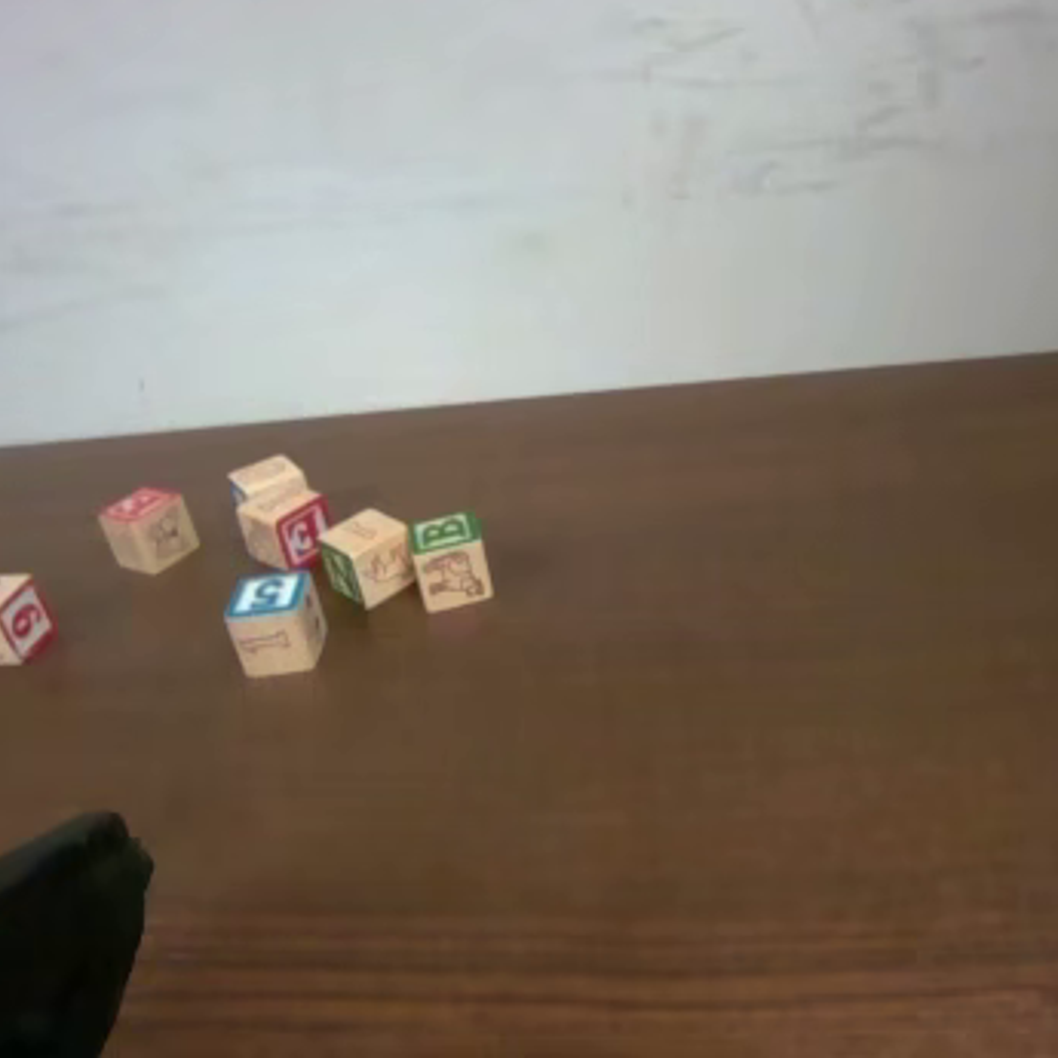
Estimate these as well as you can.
Ignore everything else; how wide is the blue-and-white cube seen at <277, 630>, in cm?
Approximately 4 centimetres.
Report the depth value at the blue-and-white cube seen at <277, 630>. [cm]
Approximately 40 centimetres.
